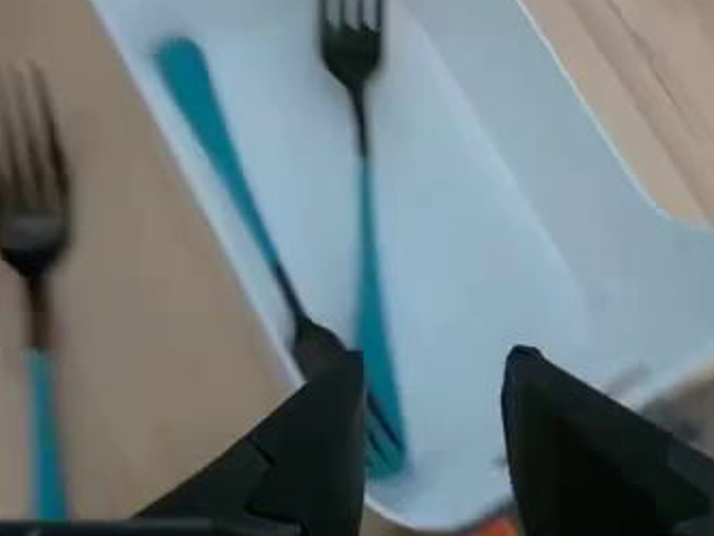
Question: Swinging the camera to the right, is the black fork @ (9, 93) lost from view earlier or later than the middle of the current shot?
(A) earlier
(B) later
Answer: A

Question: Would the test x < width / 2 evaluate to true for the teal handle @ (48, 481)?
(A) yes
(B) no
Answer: A

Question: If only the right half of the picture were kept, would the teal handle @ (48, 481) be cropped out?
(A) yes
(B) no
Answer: A

